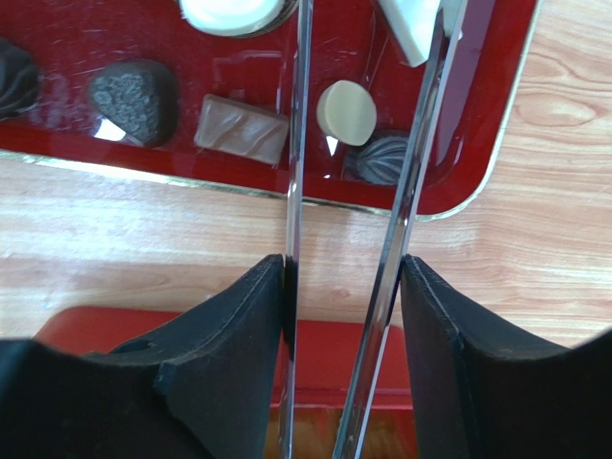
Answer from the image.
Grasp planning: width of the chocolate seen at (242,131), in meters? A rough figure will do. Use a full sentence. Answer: The chocolate seen at (242,131) is approximately 0.02 m in width.
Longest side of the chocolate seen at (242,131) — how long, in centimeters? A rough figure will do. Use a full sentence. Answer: Along its longest axis, the chocolate seen at (242,131) measures 3 cm.
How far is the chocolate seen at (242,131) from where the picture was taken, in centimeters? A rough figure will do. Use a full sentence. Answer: The chocolate seen at (242,131) sits 17 cm from the camera.
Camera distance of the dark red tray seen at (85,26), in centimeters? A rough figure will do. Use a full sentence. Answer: The dark red tray seen at (85,26) has a depth from the camera of 16 cm.
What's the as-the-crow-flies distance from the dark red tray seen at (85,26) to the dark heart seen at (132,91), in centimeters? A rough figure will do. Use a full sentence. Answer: Between the dark red tray seen at (85,26) and the dark heart seen at (132,91), the distance is 3 cm.
